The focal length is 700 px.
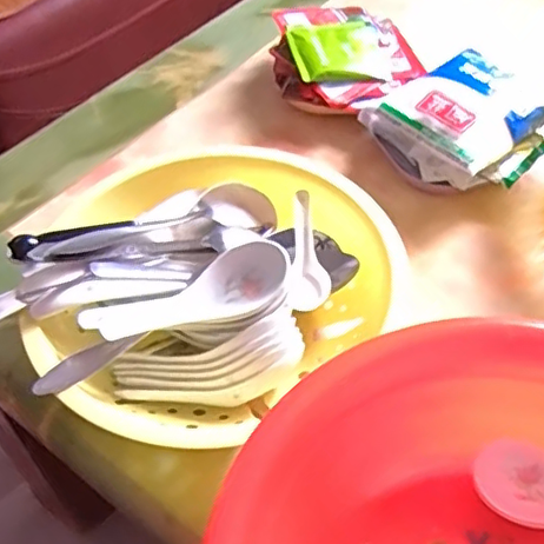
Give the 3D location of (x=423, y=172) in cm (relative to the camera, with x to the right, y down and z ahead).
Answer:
(12.6, -8.3, 58.5)

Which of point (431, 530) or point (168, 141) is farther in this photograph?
point (168, 141)

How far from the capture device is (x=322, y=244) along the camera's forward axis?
0.52 metres

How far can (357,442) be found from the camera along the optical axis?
40.2 centimetres

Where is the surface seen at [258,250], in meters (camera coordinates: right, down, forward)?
(-0.009, -0.014, 0.466)

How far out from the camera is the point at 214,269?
0.46m

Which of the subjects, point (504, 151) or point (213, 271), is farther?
point (504, 151)

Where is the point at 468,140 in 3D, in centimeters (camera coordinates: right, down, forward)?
(15.7, -10.5, 56.1)

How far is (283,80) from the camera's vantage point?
2.216 feet

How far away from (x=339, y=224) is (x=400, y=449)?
0.599 feet

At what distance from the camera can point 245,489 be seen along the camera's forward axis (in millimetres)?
342

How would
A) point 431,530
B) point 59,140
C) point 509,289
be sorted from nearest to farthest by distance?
point 431,530 → point 509,289 → point 59,140

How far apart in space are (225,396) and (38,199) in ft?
0.91

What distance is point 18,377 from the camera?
49.6cm

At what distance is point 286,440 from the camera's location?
1.197 feet

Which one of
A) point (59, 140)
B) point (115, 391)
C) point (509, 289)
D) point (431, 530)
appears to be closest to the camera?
point (431, 530)

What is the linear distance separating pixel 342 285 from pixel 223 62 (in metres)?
0.36

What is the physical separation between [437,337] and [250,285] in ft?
0.44

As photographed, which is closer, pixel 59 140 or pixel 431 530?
pixel 431 530

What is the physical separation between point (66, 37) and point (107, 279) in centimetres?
72.4

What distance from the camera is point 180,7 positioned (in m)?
1.19

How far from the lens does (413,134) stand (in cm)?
58.7

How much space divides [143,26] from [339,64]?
0.59 meters
